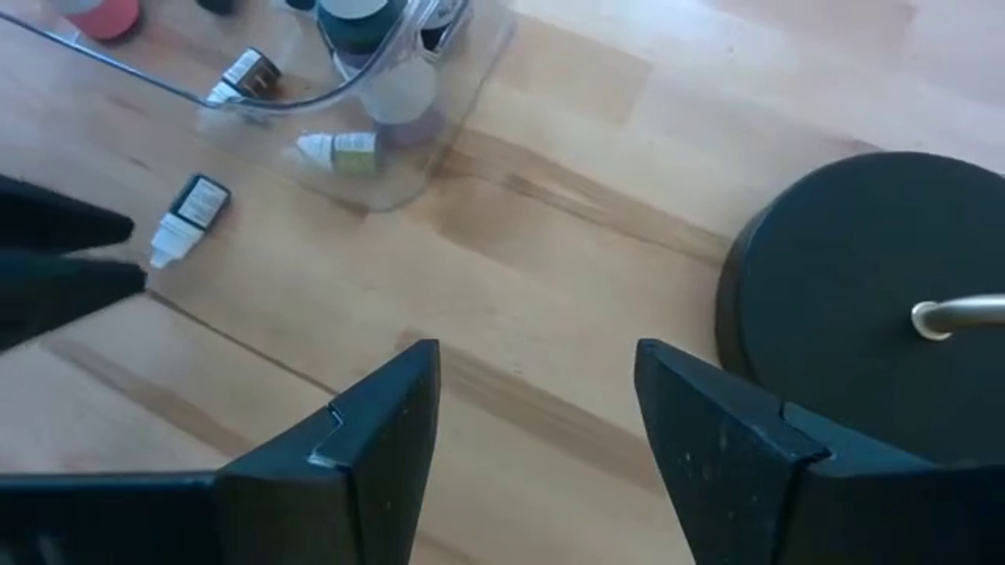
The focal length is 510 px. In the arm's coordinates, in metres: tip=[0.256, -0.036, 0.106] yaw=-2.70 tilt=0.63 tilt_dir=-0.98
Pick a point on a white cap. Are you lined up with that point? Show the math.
White cap: at (176, 236)
Spot straight below the gripper: (554, 396)
Error right in the image: about -0.174 m
Error up in the image: about 0.071 m
Image right, in the arm's axes = (cos(yaw), sin(yaw)) = (cos(-2.70), sin(-2.70)) = (-0.904, -0.427)
Image up, in the arm's axes = (-sin(yaw), cos(yaw)) = (0.427, -0.904)
Move = error right * image right + error up * image up = -0.174 * (-0.904, -0.427) + 0.071 * (0.427, -0.904) = (0.188, 0.010) m
Goal = tip + move = (0.256, -0.036) + (0.188, 0.010) = (0.444, -0.026) m
Distance to move = sqrt(0.188^2 + 0.010^2) = 0.188 m
Lined up (within 0.02 m)? 0.188 >= 0.02, so no
